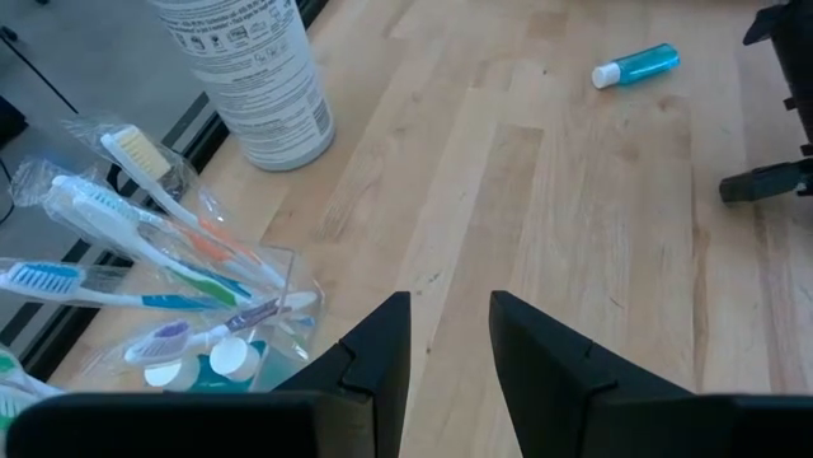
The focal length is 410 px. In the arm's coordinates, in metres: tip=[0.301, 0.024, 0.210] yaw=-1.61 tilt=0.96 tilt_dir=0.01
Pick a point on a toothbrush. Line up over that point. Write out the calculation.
Toothbrush: pixel (43, 280)
Spot straight below the gripper: (449, 435)
Error right in the picture ~ -0.201 m
Error up in the picture ~ 0.050 m
Picture right, in the arm's axes = (cos(yaw), sin(yaw)) = (cos(-1.61), sin(-1.61)) = (-0.039, -0.999)
Picture up, in the arm's axes = (-sin(yaw), cos(yaw)) = (0.999, -0.039)
Move = error right * picture right + error up * picture up = -0.201 * (-0.039, -0.999) + 0.050 * (0.999, -0.039) = (0.058, 0.199) m
New position = tip + move = (0.301, 0.024) + (0.058, 0.199) = (0.359, 0.223) m
Distance to move = sqrt(0.058**2 + 0.199**2) = 0.207 m
Lined up before moving (within 0.02 m)? 0.207 >= 0.02, so no
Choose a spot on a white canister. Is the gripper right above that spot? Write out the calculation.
White canister: pixel (241, 37)
Spot straight below the gripper: (449, 435)
Error right in the picture ~ -0.142 m
Error up in the picture ~ 0.248 m
Picture right, in the arm's axes = (cos(yaw), sin(yaw)) = (cos(-1.61), sin(-1.61)) = (-0.039, -0.999)
Picture up, in the arm's axes = (-sin(yaw), cos(yaw)) = (0.999, -0.039)
Move = error right * picture right + error up * picture up = -0.142 * (-0.039, -0.999) + 0.248 * (0.999, -0.039) = (0.253, 0.132) m
New position = tip + move = (0.301, 0.024) + (0.253, 0.132) = (0.554, 0.156) m
Distance to move = sqrt(0.253**2 + 0.132**2) = 0.285 m
Lined up (within 0.02 m)? 0.285 >= 0.02, so no
